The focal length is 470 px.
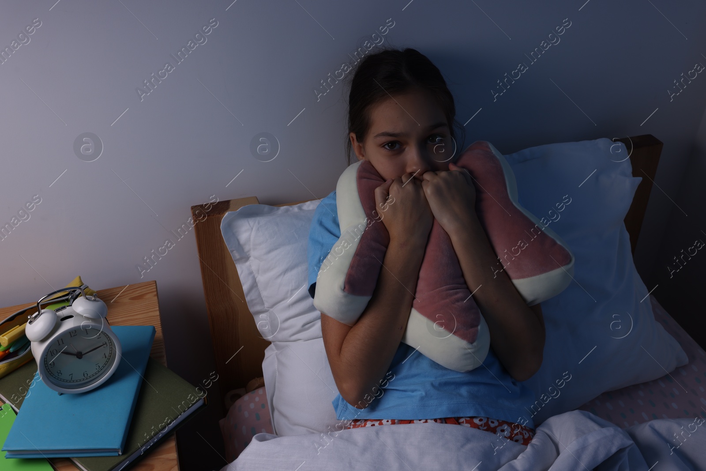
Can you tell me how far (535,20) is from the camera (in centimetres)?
108

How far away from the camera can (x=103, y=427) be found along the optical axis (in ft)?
2.29

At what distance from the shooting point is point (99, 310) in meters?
0.78

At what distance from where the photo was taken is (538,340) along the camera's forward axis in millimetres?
831

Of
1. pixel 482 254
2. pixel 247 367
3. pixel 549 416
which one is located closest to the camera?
pixel 482 254

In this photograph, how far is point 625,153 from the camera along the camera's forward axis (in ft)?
3.76

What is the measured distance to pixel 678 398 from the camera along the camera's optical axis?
102 cm

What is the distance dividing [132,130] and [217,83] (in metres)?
0.19

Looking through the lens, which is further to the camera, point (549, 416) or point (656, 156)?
point (656, 156)

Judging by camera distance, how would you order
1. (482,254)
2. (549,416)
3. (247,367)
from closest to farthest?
(482,254) < (549,416) < (247,367)

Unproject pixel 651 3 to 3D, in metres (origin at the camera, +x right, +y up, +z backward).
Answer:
(0.71, 0.55, -1.12)

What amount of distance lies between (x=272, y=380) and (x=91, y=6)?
2.60 ft

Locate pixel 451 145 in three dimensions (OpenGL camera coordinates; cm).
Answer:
(19, 17, -89)

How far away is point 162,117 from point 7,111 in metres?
0.26

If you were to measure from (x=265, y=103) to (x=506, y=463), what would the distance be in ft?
2.64

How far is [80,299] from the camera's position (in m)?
0.79

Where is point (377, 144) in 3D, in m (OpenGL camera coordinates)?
(0.05, 0.17, -0.87)

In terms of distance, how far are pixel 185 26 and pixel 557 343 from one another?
3.21ft

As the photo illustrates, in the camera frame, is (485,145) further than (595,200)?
No

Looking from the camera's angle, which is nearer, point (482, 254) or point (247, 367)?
point (482, 254)

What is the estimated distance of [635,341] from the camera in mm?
1024

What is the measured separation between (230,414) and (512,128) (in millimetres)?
973

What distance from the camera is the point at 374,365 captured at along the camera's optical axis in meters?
0.79
